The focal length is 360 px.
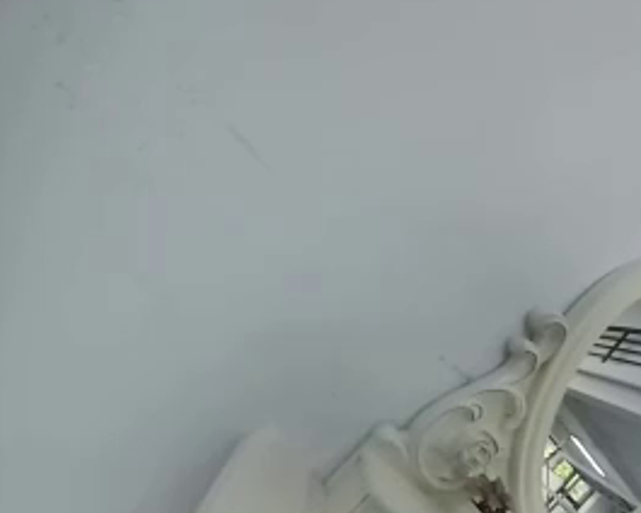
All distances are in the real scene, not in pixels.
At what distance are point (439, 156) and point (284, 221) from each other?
0.737 feet

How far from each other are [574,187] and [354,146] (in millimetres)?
338

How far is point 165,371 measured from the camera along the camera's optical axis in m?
0.495

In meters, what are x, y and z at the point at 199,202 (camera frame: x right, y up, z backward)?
(-0.156, 0.073, -0.522)

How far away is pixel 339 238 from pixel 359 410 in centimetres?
23.2

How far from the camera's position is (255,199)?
51.8 cm

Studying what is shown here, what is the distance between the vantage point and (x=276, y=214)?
1.686ft

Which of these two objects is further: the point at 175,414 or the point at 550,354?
the point at 175,414

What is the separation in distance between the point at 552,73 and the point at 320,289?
1.632 feet

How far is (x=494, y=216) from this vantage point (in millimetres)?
499

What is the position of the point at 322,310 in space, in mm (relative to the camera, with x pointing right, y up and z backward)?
(2, -70, -496)

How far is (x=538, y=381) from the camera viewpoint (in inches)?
16.86

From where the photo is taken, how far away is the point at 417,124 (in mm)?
520

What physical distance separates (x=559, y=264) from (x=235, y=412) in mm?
520

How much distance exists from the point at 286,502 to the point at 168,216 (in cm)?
38.3

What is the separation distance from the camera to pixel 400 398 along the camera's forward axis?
0.477 meters

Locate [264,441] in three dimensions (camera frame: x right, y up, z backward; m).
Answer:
(-0.088, -0.237, -0.470)

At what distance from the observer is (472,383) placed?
1.503 feet

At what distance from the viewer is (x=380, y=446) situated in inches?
17.12
